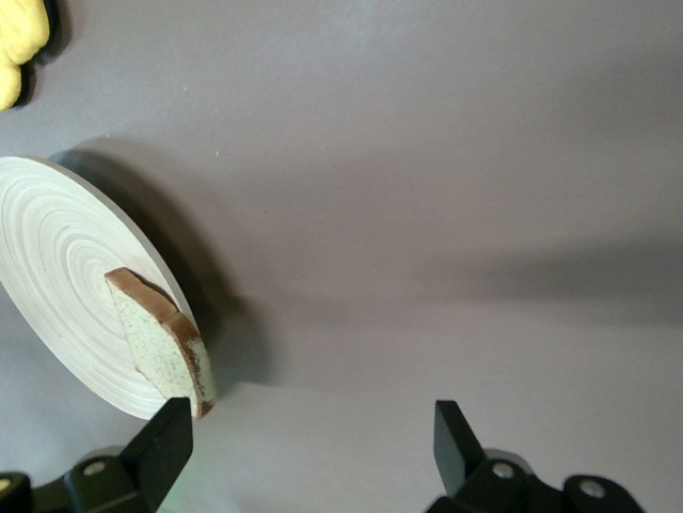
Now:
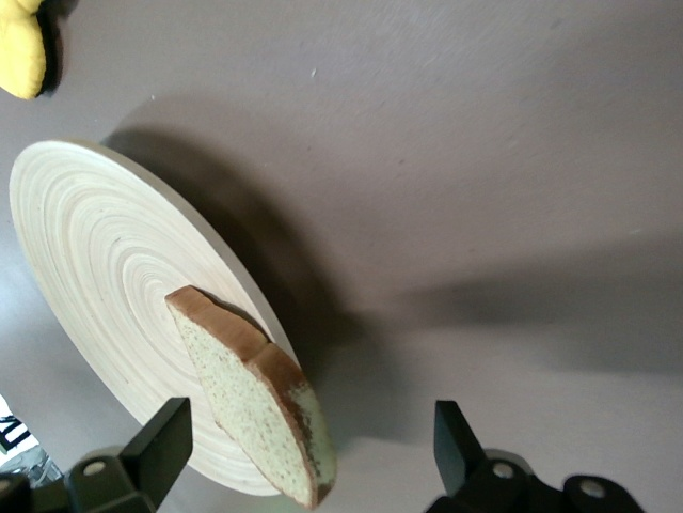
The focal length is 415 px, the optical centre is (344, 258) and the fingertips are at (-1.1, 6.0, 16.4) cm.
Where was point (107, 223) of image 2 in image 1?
[57, 215]
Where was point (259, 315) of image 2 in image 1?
[172, 293]
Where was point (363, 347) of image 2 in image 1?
[243, 320]
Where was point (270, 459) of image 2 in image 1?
[173, 388]
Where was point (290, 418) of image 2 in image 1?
[186, 358]
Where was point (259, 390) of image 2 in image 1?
[169, 341]
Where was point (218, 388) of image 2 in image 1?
[140, 341]
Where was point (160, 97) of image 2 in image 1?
[113, 136]
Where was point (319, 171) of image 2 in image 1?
[219, 208]
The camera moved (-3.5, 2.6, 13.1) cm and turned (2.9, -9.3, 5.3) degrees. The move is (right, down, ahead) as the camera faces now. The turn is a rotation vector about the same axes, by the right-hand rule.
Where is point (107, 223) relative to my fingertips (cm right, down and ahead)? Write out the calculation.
Same point in image 1: (57, 215)
Lens distortion: small
Corrected for the turn = (57, 215) rotated by (-2.9, 9.3, -5.3) degrees = (146, 260)
Disparity in x = 146 - 107 = 39 px
Pixels from centre = 146 - 344 = -198 px
Depth = (focal length × move right - pixels from centre × move ahead) / disparity = (415 × (-3.5) - (-198) × 13.1) / 39 = (-1452.5 - (-2593.8)) / 39 = 1141.3 / 39 = 29.3 cm
Right of the camera ≈ -17.0 cm
Down from the camera ≈ -2.4 cm
Offset = (right, down, depth) - fingertips = (-17.0, -2.4, 29.3) - (-1.1, 6.0, 16.4) = (-15.9, -8.4, 12.9) cm
Between the fingers? no
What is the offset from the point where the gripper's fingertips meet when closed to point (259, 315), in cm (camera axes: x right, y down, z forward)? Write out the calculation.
Same point in image 1: (172, 293)
Lens distortion: small
Corrected for the turn = (172, 293) rotated by (-2.9, 9.3, -5.3) degrees = (250, 324)
Disparity in x = 250 - 259 = -9 px, too small to triangulate
Depth ≈ 20.7 cm
Right of the camera = (x - centre x) × depth / focal length = (259 - 344) × 20.7 / 415 = -4.2 cm
Down from the camera = (y - centre y) × depth / focal length = (315 - 258) × 20.7 / 415 = 2.8 cm
Offset = (right, down, depth) - fingertips = (-4.2, 2.8, 20.7) - (-1.1, 6.0, 16.4) = (-3.1, -3.2, 4.3) cm
Between the fingers? no
